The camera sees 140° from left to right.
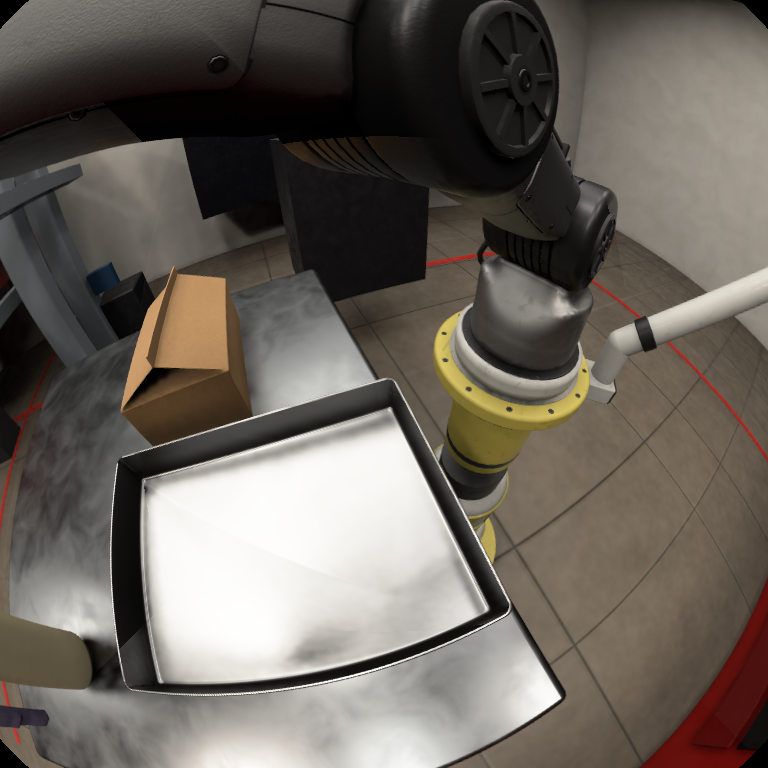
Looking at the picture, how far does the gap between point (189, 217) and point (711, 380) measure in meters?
4.552

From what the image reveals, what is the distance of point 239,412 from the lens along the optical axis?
33.2 centimetres

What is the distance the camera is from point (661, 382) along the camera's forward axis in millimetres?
1400

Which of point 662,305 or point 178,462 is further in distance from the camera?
point 662,305

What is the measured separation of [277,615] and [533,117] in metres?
0.335

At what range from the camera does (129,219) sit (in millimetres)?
1972

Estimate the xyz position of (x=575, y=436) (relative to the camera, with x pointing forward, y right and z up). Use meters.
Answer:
(1.218, 0.856, -0.235)

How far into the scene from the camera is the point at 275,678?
0.164 meters

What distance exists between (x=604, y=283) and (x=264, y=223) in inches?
126.13

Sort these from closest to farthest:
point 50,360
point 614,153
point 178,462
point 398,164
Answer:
point 398,164 → point 178,462 → point 50,360 → point 614,153

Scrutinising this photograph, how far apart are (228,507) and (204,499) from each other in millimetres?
32

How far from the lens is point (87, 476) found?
0.281 metres

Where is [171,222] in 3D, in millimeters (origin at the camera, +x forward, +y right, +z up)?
(2225, -2002, 1521)

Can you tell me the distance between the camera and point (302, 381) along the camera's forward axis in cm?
38.3

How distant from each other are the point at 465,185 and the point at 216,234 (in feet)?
10.782

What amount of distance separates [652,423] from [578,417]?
0.496 meters

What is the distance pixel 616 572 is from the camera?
800mm

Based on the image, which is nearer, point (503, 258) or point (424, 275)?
point (503, 258)

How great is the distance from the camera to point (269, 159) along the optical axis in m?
1.779

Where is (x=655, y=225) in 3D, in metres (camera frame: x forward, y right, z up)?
(2.685, 3.587, 2.094)

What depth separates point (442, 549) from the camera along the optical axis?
243mm

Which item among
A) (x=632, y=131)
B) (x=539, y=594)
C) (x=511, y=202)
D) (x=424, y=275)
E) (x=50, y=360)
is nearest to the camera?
(x=511, y=202)

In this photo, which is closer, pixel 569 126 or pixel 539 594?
pixel 539 594
